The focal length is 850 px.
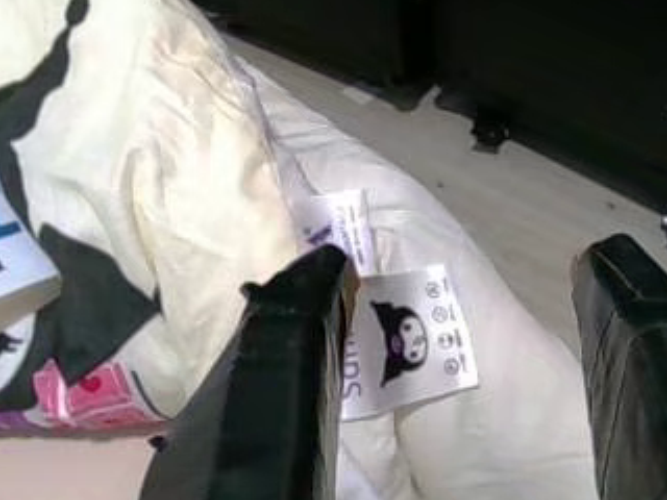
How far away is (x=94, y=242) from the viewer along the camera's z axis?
360 mm

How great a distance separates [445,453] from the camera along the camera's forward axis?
40.6cm

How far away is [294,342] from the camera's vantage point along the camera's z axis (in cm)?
8.0

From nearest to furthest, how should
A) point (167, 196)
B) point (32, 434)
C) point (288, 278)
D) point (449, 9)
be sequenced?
1. point (288, 278)
2. point (167, 196)
3. point (32, 434)
4. point (449, 9)

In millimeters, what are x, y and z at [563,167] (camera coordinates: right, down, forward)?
(297, -106, 1064)

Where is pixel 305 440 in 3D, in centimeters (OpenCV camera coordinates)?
(-0.2, 1.6, 7.1)

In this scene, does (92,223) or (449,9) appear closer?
(92,223)

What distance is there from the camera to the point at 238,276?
1.126 feet

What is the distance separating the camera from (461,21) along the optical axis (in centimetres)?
97.8

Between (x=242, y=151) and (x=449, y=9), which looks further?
(x=449, y=9)

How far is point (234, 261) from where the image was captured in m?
0.343

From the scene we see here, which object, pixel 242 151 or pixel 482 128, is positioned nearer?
pixel 242 151

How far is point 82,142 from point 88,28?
3.05 inches

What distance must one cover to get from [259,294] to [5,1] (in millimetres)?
444

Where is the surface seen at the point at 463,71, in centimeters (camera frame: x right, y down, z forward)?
(16.5, -22.5, 104.3)

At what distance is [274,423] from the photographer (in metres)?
0.072

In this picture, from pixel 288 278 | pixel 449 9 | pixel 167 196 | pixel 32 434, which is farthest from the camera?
pixel 449 9

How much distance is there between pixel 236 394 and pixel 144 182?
28.3 centimetres

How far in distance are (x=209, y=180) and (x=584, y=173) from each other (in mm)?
787

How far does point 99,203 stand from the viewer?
354mm

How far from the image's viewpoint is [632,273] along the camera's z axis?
0.091 m

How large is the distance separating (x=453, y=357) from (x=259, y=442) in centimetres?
32.6

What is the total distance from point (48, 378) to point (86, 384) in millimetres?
19
